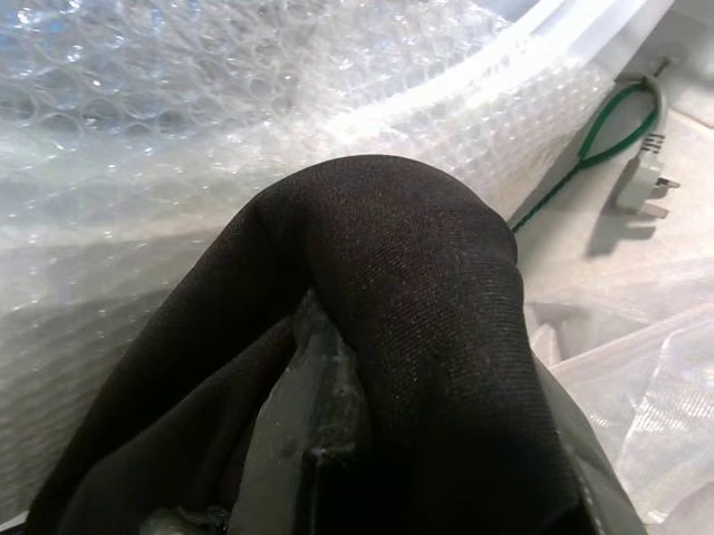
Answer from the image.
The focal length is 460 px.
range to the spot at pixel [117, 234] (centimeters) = 13
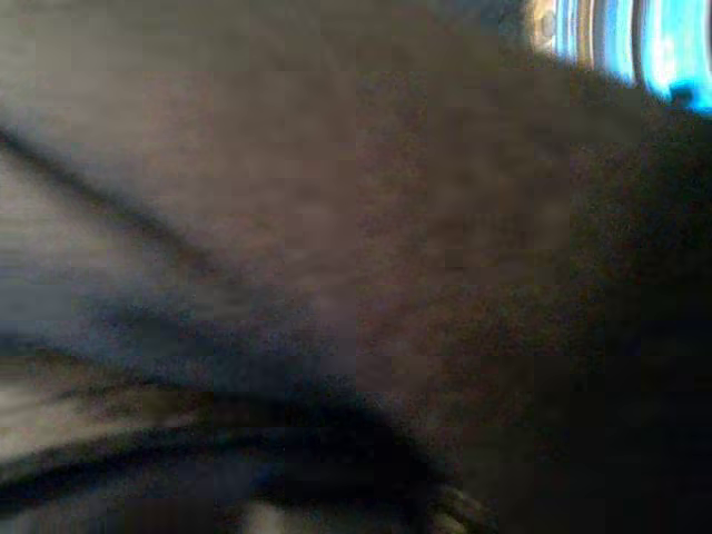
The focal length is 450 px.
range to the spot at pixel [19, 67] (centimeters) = 8
